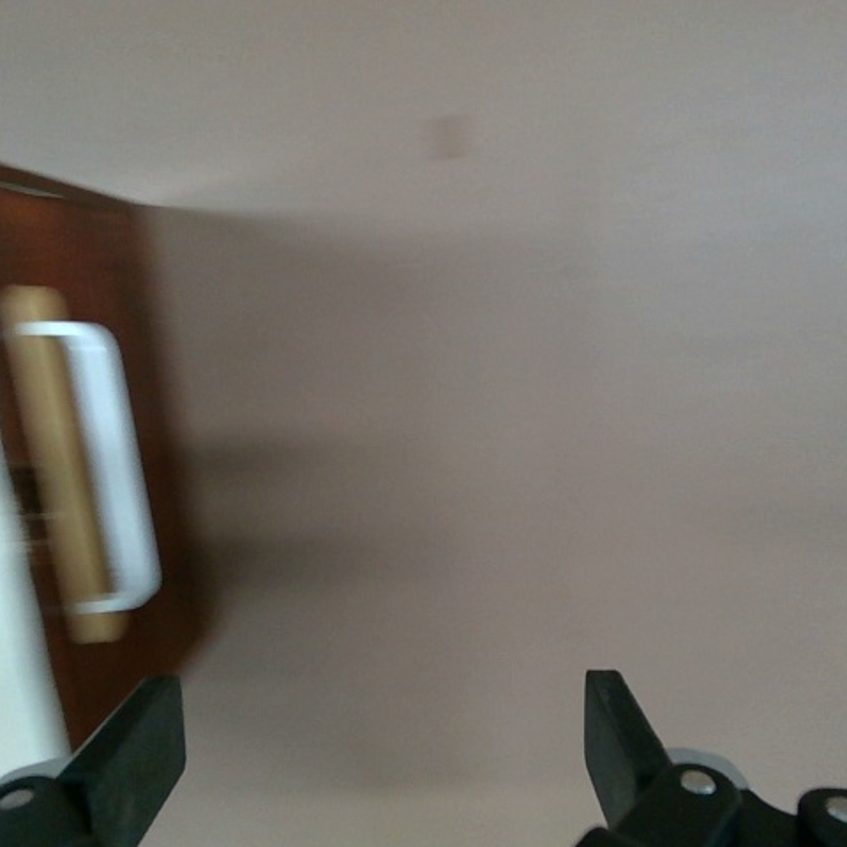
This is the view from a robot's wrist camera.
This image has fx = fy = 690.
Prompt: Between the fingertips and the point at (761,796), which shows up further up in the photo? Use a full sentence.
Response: The fingertips are further up in the photo.

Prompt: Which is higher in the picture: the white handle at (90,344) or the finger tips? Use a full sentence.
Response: In the picture, the white handle at (90,344) appears higher than the finger tips.

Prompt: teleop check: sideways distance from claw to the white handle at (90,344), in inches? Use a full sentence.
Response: With respect to the gripper tips, the lateral displacement of the white handle at (90,344) is 7.6 in left.

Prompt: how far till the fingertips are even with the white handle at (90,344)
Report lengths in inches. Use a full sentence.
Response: Depth-wise, along the approach, the white handle at (90,344) lies in front of the fingers by 10.6 in.

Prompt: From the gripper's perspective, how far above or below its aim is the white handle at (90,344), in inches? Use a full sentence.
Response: According to the wrist camera, the white handle at (90,344) sits relative to the claw's center line at 2.5 in up.

